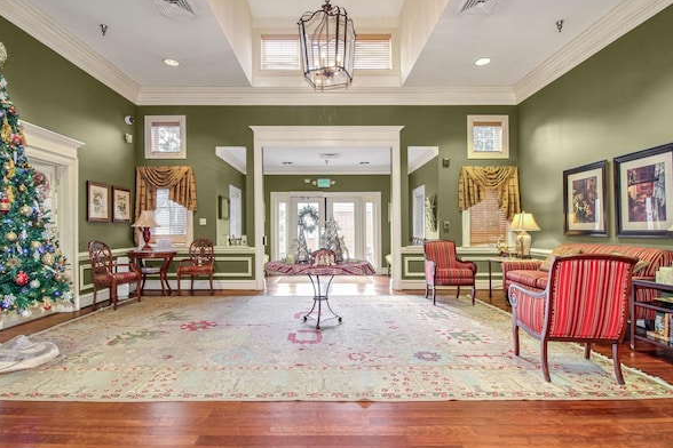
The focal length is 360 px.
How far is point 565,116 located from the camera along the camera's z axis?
528 cm

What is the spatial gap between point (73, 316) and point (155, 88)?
3.97 m

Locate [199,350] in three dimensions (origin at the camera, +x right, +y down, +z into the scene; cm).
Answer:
(-125, 115, 321)

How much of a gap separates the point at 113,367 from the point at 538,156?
6.36 m

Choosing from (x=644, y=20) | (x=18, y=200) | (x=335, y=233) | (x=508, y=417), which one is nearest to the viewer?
(x=508, y=417)

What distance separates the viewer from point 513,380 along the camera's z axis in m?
2.62

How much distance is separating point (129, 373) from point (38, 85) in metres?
3.76

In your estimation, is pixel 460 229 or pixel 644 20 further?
pixel 460 229

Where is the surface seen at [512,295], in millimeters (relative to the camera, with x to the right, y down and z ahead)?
(1525, 625, 3162)

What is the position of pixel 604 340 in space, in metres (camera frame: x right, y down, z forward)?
(1.90, 0.83, 2.59)

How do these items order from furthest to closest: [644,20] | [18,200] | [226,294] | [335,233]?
[335,233] → [226,294] → [644,20] → [18,200]

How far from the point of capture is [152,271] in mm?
5730

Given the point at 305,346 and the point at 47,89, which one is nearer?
the point at 305,346

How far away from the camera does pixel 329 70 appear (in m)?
3.61

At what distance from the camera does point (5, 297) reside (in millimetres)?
2882

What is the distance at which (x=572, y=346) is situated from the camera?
3.39 metres

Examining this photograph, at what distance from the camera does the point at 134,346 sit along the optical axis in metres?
3.29

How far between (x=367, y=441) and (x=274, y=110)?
18.7 ft

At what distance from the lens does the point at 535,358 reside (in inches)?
120

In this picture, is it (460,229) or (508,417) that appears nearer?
(508,417)

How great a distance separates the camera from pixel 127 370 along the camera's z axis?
2.73 metres

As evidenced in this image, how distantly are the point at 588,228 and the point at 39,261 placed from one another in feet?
20.1

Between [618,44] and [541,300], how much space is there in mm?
3635
